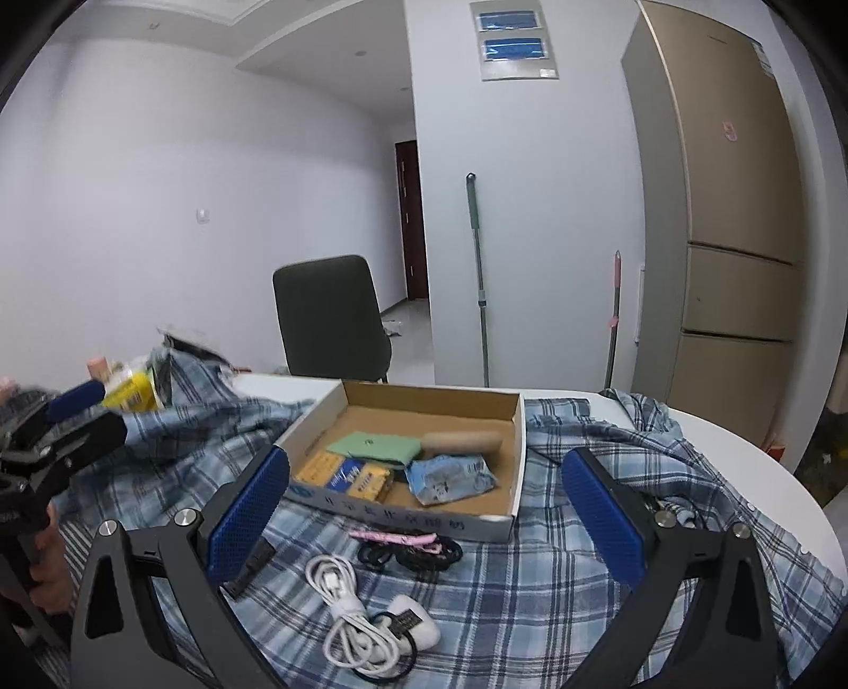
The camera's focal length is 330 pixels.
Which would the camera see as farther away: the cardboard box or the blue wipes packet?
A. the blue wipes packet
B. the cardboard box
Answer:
B. the cardboard box
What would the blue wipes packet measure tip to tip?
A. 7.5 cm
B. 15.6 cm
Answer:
A. 7.5 cm
